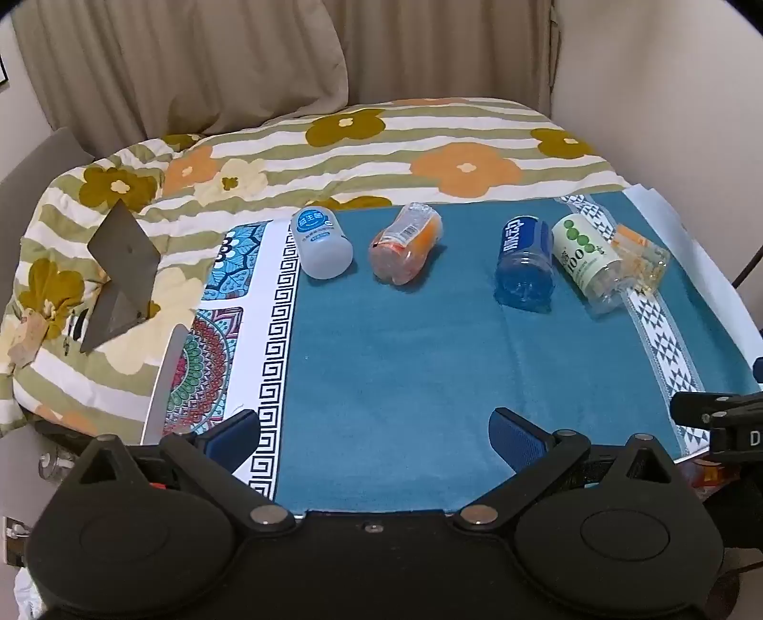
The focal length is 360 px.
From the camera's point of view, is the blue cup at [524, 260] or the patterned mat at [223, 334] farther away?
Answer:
The patterned mat
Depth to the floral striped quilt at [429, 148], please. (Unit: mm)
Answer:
Approximately 904 mm
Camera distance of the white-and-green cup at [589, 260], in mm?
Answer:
Approximately 329 mm
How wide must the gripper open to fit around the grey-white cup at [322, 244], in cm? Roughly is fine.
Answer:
Approximately 5 cm
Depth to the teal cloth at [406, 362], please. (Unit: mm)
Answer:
Approximately 347 mm
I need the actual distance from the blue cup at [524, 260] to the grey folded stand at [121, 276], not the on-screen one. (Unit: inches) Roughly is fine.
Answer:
Approximately 29 in
